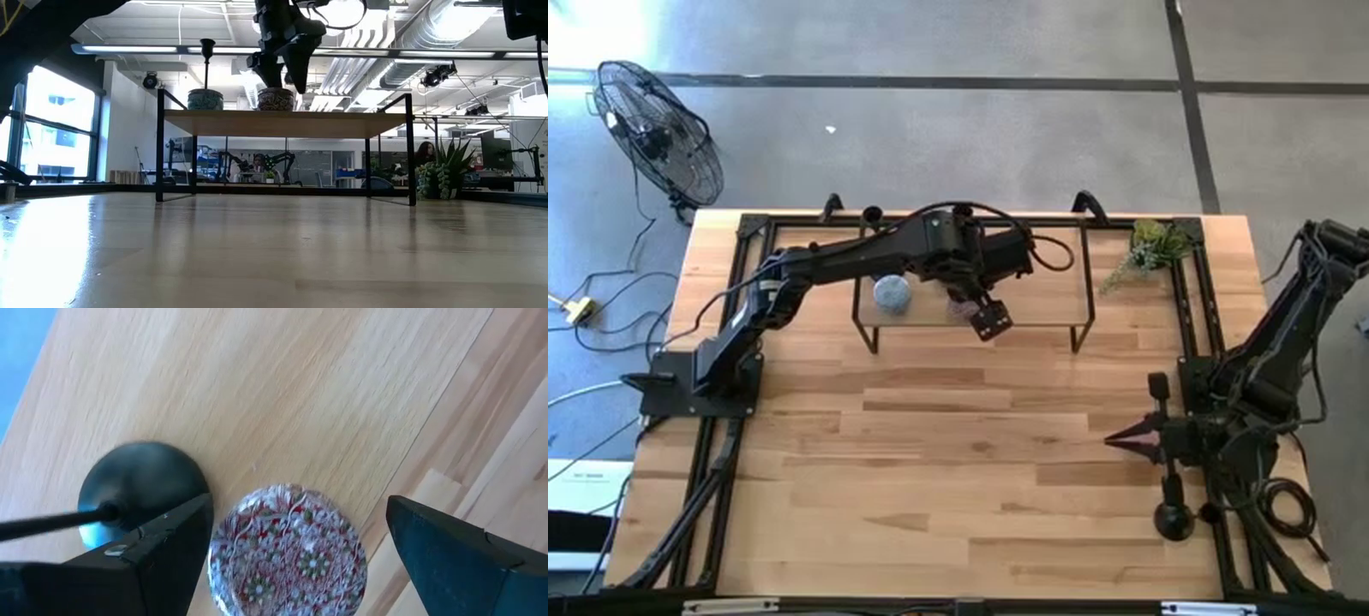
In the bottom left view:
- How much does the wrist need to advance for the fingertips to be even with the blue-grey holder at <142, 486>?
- 0.027 meters.
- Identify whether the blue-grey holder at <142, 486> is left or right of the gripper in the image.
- Left.
